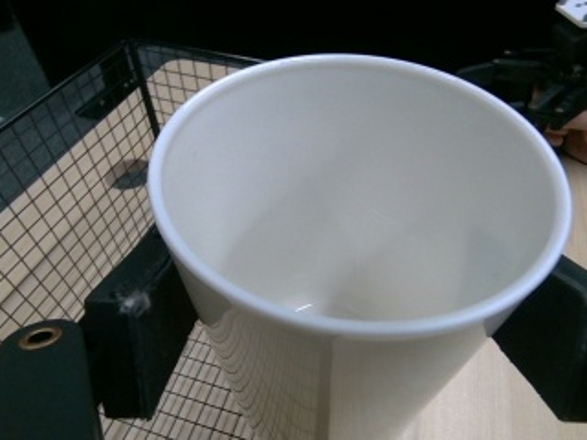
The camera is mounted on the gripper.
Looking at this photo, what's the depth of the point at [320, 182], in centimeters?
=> Approximately 10.0 centimeters.
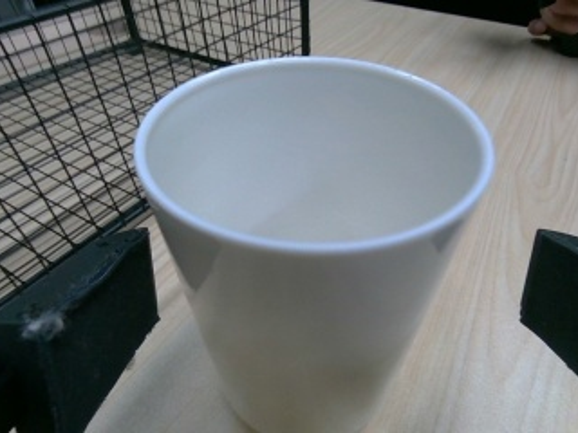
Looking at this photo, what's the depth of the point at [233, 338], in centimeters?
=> Approximately 8.3 centimeters.
